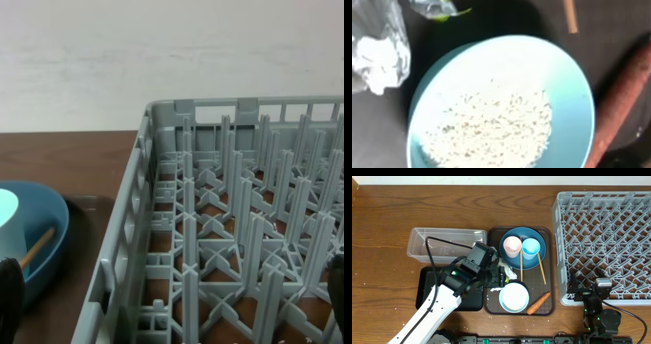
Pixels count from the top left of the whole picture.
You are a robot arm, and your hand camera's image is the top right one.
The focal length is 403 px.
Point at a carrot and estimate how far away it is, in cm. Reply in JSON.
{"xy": [627, 106], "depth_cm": 29.3}
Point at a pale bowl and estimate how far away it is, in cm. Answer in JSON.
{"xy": [499, 130], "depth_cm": 26.8}
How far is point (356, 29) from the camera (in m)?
0.205
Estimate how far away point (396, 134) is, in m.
0.257
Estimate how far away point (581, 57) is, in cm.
29.8
